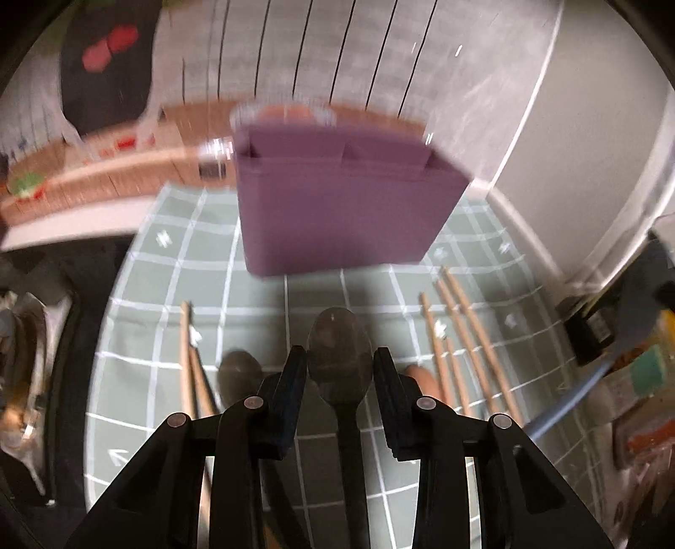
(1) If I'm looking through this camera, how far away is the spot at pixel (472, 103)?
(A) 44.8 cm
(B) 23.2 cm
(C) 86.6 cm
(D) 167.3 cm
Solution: (B)
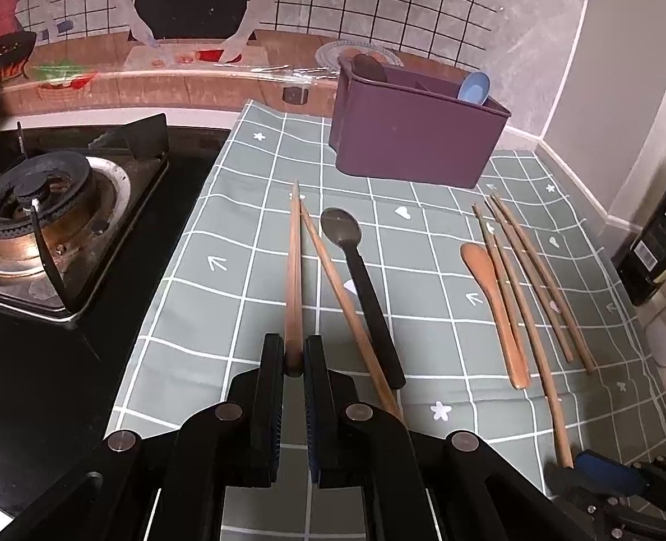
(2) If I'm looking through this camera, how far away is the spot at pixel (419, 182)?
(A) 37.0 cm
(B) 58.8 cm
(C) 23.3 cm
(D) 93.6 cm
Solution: (A)
